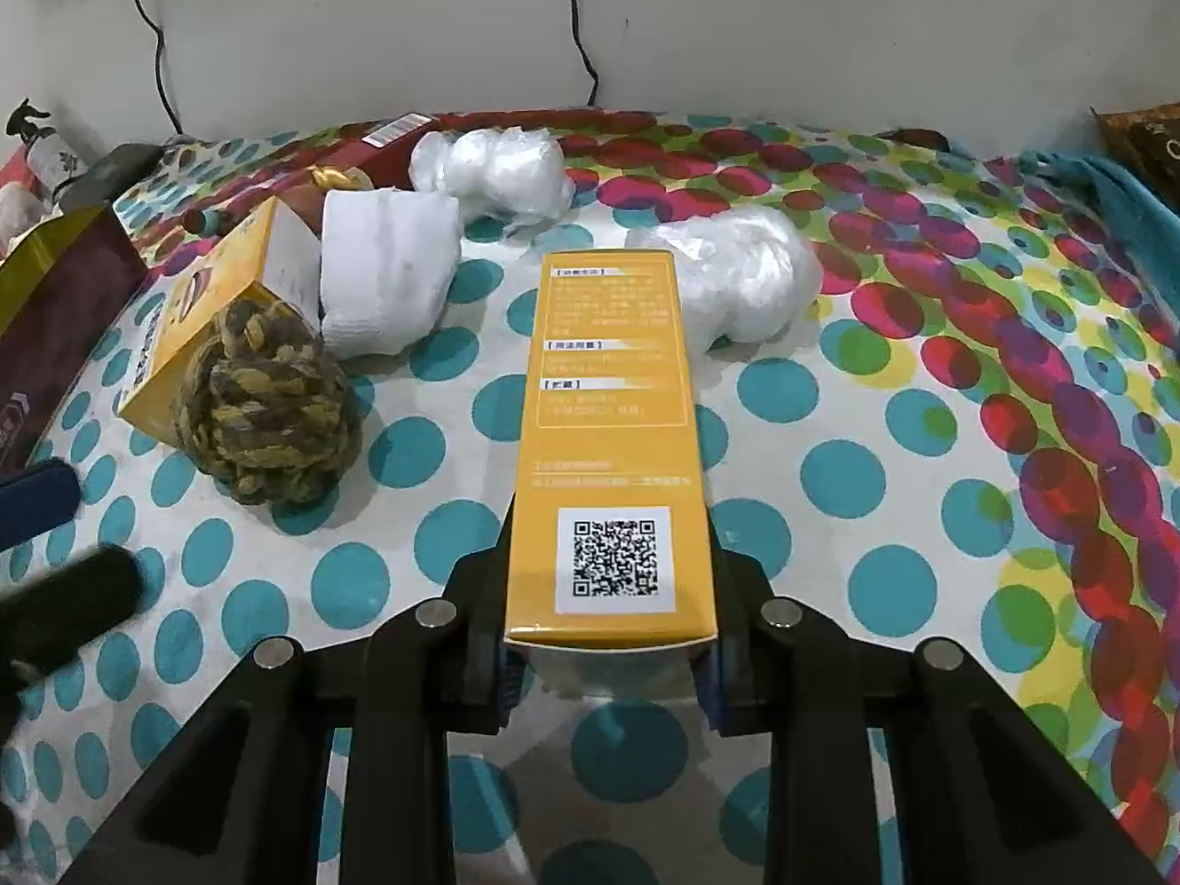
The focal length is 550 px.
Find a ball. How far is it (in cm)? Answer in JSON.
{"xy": [265, 399], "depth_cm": 11.2}
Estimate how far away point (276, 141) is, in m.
0.335
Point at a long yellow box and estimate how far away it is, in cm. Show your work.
Pixel: (612, 443)
Endpoints: (520, 450), (698, 450)
Apparent size = 698 - 520 = 178 px
Real size ≈ 2.9 cm
Depth = focal length × real size / apparent size = 550 × 2.9 / 178 = 9.0 cm
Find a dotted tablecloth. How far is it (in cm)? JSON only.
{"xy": [834, 478], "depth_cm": 13.7}
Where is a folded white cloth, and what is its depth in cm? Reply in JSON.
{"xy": [385, 274], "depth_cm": 15.6}
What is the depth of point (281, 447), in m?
0.114
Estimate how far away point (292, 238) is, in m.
0.157
